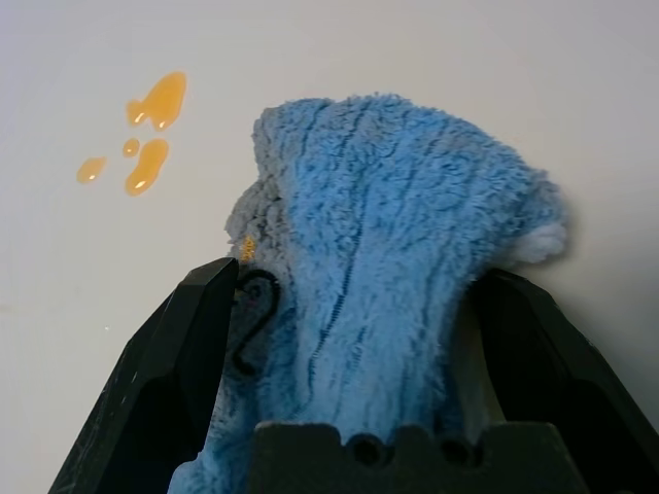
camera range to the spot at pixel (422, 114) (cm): 11.3
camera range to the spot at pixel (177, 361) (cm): 7.6
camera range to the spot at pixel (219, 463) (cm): 10.5
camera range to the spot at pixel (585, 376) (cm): 7.6
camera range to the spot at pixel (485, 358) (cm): 11.3
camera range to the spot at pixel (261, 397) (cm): 10.9
